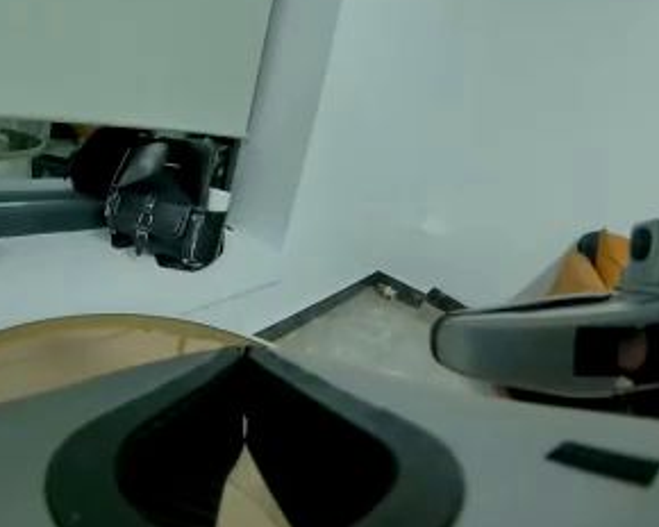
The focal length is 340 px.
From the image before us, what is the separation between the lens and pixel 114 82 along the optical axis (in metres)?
0.52

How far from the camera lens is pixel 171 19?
54.5 cm

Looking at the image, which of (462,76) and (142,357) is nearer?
(142,357)

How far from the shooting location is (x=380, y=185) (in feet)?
4.51

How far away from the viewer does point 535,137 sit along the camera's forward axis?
4.684ft

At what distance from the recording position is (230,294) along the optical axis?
862mm

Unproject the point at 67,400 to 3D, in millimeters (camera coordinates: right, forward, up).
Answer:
(-56, 63, -34)

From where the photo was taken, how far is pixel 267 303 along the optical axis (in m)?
1.05

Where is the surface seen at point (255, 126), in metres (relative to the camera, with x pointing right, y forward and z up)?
(-0.203, 0.909, 0.391)

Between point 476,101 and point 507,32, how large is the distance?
355mm

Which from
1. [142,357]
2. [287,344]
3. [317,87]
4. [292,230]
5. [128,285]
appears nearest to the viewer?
[142,357]

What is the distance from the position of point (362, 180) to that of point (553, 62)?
3.492 ft

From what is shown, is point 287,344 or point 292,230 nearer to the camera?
point 292,230

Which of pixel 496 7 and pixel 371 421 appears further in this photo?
pixel 496 7

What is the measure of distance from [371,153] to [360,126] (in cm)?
16.5

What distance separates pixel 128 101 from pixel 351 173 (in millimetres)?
730

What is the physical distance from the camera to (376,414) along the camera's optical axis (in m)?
0.08

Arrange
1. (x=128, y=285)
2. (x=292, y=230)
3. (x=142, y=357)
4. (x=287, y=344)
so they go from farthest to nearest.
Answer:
(x=287, y=344) → (x=292, y=230) → (x=128, y=285) → (x=142, y=357)

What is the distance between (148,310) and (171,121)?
42.8 cm

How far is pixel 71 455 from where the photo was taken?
0.157 feet

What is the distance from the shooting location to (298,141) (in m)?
0.86

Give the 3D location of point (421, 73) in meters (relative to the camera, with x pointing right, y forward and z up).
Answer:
(0.412, 1.291, 0.754)

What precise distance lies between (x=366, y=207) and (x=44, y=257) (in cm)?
109.5
